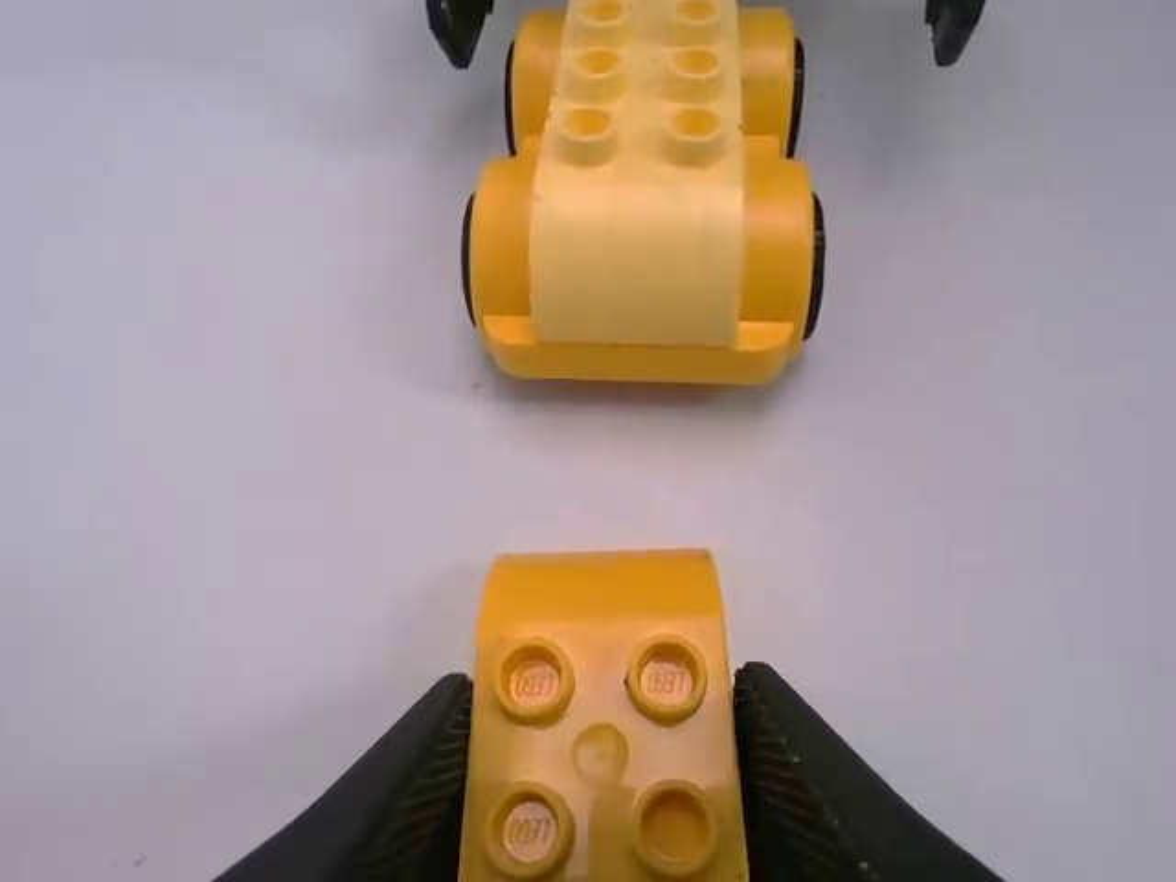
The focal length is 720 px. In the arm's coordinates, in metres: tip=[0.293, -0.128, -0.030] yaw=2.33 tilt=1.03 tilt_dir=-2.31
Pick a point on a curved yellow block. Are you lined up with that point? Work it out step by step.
Curved yellow block: pixel (596, 607)
Where the gripper would land if lowered vertically: (607, 708)
Error right in the image: about 0.000 m
Error up in the image: about 0.010 m
Image right, in the arm's axes = (cos(yaw), sin(yaw)) = (cos(2.33), sin(2.33)) = (-0.688, 0.725)
Image up, in the arm's axes = (-sin(yaw), cos(yaw)) = (-0.725, -0.688)
Move = error right * image right + error up * image up = 0.000 * (-0.688, 0.725) + 0.010 * (-0.725, -0.688) = (-0.007, -0.007) m
Target = tip + move = (0.293, -0.128) + (-0.007, -0.007) = (0.286, -0.135) m
Distance to move = sqrt((-0.007)^2 + (-0.007)^2) = 0.010 m
Lined up (within 0.02 m)? 0.010 < 0.02, so yes
